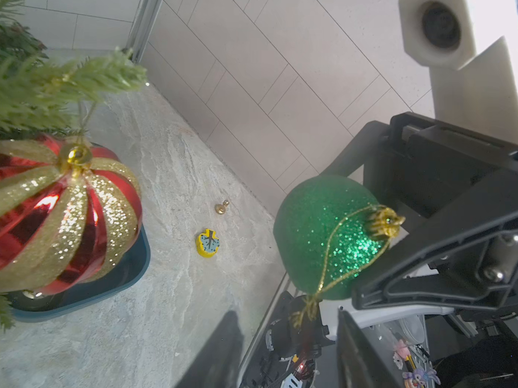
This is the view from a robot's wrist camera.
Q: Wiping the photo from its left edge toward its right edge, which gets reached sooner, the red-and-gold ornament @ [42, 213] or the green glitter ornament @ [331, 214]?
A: the red-and-gold ornament
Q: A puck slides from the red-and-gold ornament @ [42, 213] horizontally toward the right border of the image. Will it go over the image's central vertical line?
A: yes
